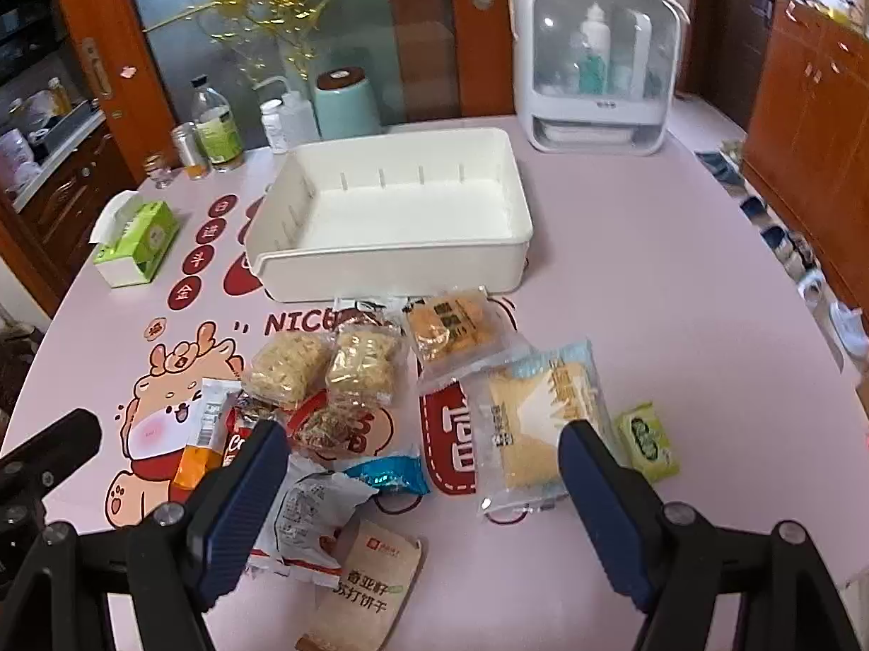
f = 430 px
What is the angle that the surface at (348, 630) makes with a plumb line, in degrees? 88 deg
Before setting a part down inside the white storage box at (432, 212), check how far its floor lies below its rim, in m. 0.083 m
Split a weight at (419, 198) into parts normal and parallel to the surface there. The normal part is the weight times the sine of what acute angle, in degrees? 88 deg
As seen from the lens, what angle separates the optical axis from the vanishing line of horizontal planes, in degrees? 52 deg
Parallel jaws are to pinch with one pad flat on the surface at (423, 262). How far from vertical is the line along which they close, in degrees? 85 deg
